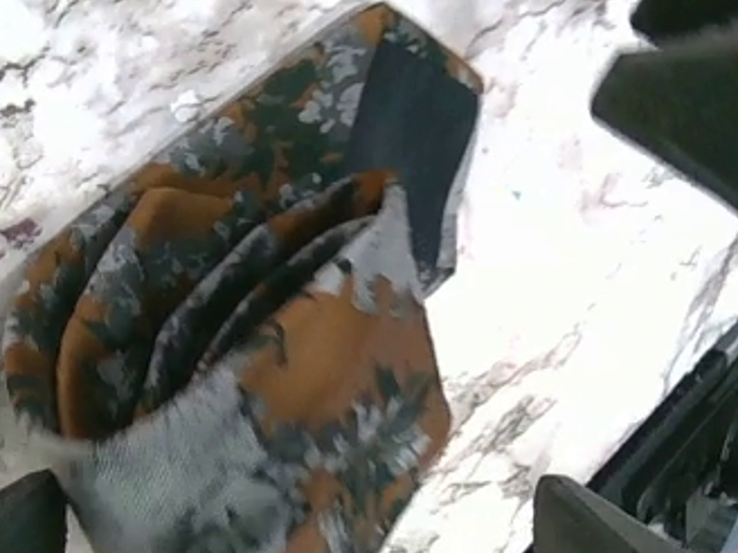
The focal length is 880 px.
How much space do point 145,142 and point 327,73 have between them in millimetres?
49

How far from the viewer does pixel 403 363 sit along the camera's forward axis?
181 millimetres

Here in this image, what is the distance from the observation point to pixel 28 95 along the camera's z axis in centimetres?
16.7

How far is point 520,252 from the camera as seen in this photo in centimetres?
30.0

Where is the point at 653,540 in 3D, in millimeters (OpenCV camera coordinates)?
(36, 34, 110)

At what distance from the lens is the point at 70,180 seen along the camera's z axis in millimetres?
177

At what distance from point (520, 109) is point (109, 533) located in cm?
19.4

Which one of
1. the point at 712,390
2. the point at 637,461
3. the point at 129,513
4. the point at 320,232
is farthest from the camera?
the point at 712,390

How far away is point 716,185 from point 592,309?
0.192 m

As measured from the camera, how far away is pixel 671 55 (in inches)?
5.95

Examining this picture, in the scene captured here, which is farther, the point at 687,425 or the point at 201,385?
the point at 687,425

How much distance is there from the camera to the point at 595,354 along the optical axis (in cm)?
35.4

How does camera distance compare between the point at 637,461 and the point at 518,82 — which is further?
the point at 637,461

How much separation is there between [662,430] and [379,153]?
0.840ft

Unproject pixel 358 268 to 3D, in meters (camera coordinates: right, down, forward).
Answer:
(-0.002, -0.001, 0.167)

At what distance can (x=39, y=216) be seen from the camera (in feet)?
0.566

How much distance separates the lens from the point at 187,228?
0.609ft

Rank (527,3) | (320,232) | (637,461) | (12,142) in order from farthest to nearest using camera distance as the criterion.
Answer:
(637,461), (527,3), (320,232), (12,142)

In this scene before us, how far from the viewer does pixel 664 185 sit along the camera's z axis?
14.48 inches

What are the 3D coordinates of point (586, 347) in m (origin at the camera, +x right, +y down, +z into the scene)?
(0.085, 0.028, 0.348)

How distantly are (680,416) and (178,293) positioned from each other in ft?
1.037

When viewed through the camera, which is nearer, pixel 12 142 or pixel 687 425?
pixel 12 142

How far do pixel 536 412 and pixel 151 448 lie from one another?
22.0cm
